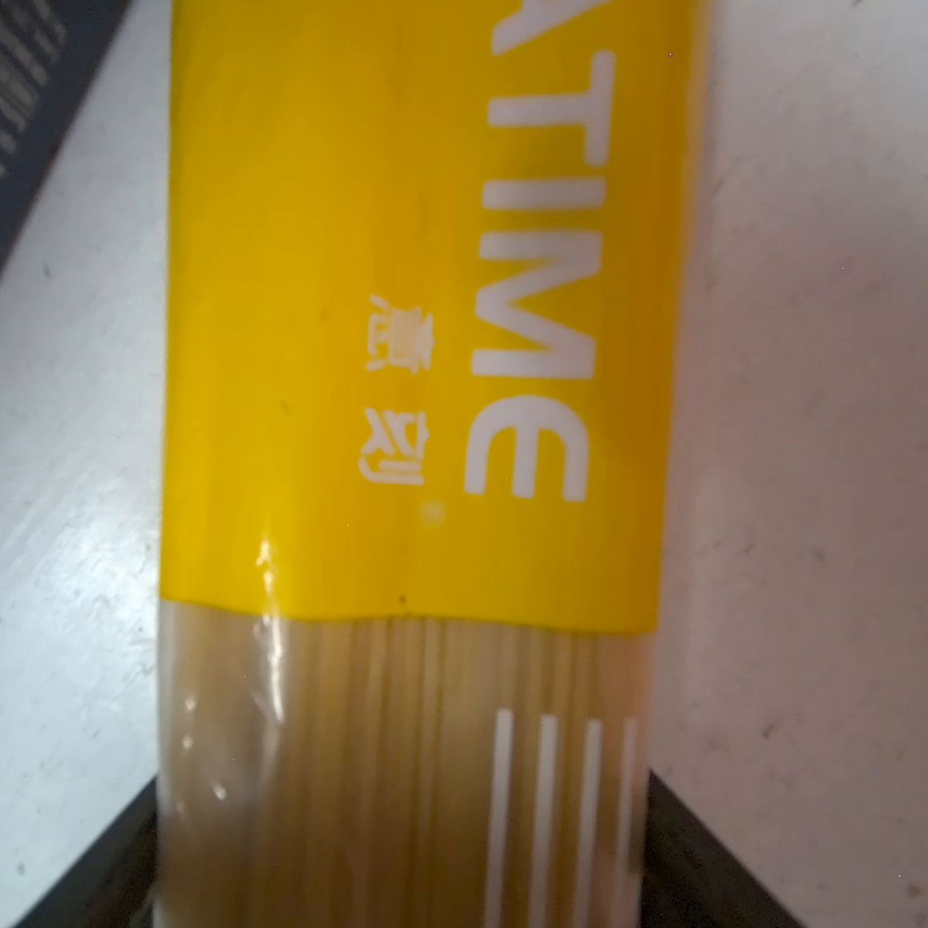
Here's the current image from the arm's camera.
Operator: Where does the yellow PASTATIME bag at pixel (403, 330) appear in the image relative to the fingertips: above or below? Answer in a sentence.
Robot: In the image, the yellow PASTATIME bag at pixel (403, 330) is above the fingertips.
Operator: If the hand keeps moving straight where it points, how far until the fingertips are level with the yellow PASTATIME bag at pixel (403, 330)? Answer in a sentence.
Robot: Ignoring sideways offset, the yellow PASTATIME bag at pixel (403, 330) is ahead of the fingertips along the tool axis by 7mm.
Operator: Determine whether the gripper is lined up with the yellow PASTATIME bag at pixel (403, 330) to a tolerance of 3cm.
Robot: No
